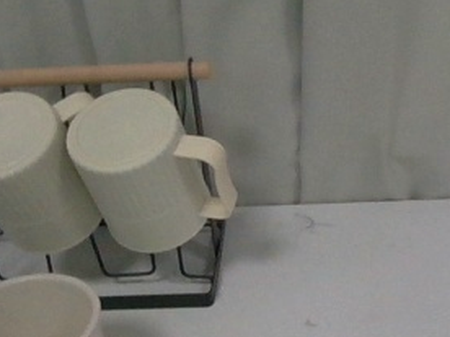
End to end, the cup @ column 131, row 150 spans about 11.7 centimeters.
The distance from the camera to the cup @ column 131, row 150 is 41.2 centimeters.
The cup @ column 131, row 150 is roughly 8.0 centimeters across.
